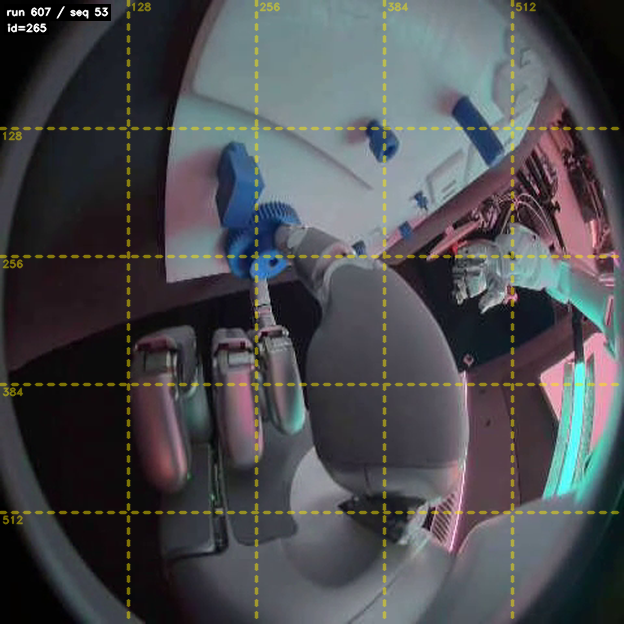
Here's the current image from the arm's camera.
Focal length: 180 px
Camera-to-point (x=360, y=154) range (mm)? Estimated at 80 mm.
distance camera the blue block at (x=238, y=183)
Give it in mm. Depth: 51 mm.
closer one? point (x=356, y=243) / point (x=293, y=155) It's point (x=293, y=155).
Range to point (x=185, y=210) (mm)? Maybe 74 mm.
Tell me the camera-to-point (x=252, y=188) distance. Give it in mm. Roughly 56 mm.
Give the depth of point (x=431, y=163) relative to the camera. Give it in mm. About 123 mm.
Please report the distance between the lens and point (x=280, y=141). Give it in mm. 68 mm.
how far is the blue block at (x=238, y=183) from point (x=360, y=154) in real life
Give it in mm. Looks like 70 mm.
